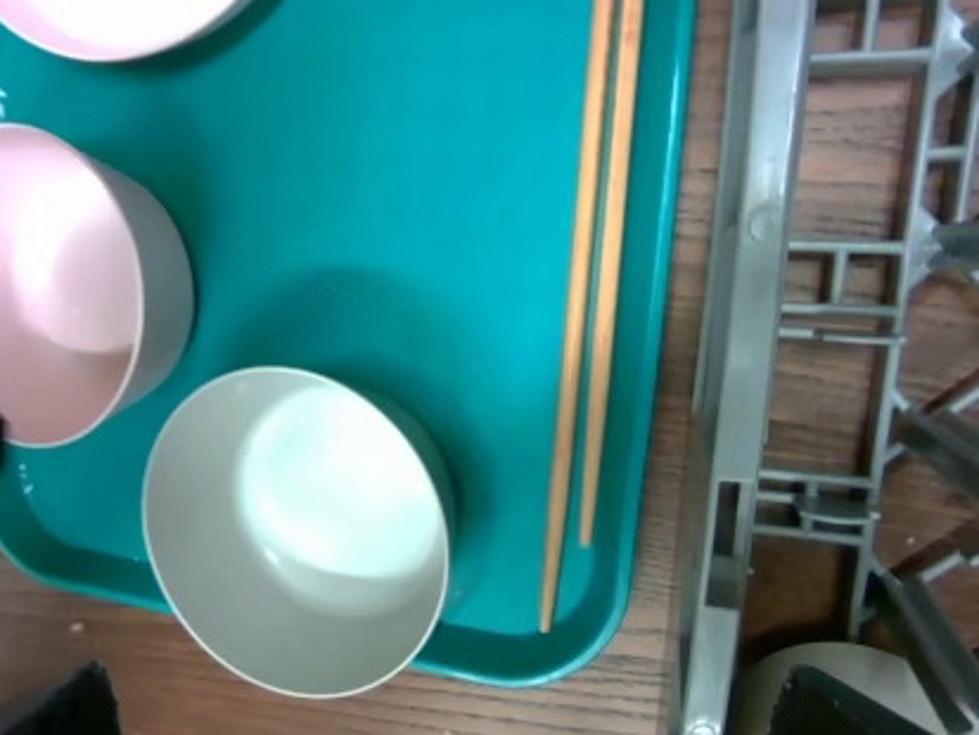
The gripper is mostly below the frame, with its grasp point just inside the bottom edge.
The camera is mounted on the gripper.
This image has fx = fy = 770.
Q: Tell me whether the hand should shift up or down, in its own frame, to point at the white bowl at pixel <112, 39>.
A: up
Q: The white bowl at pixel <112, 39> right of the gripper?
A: no
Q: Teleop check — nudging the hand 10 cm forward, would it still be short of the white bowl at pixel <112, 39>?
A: yes
